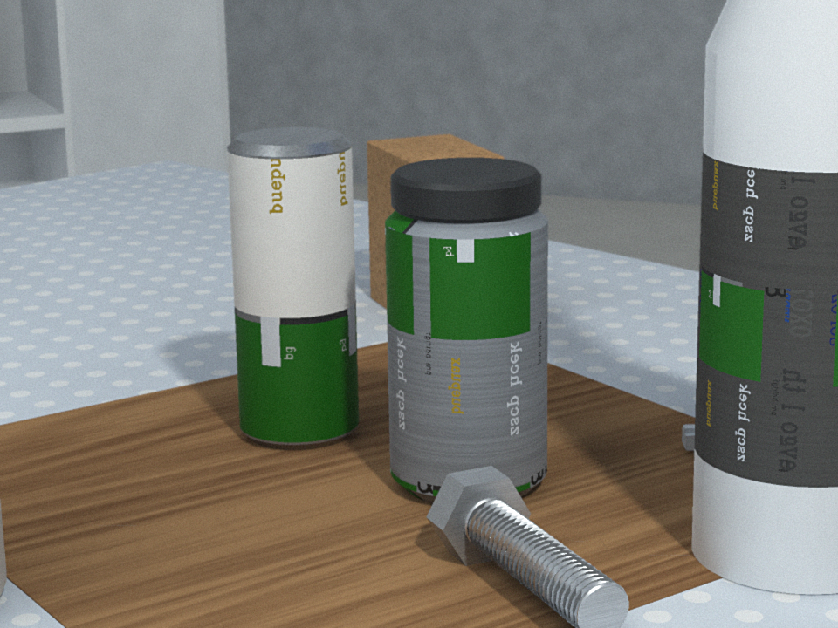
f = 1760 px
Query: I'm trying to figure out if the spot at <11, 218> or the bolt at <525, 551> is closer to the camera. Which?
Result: That would be the bolt at <525, 551>.
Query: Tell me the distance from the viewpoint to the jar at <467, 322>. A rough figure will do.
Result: I'd say 67 cm.
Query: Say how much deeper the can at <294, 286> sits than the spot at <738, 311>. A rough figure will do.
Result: By about 14 cm.
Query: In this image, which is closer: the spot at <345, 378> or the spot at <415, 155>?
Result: The spot at <345, 378> is closer to the camera.
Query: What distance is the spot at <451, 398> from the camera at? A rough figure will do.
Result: Roughly 68 cm.
